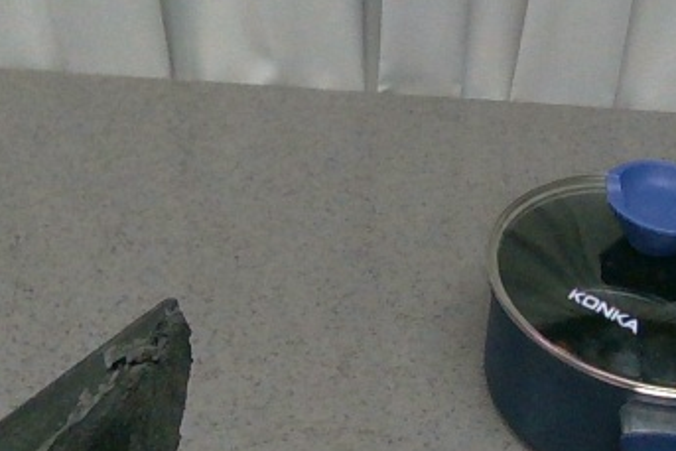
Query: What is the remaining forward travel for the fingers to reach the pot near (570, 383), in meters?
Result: 0.189 metres
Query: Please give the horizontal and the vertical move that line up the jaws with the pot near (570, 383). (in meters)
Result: 0.051 metres right, 0.193 metres down
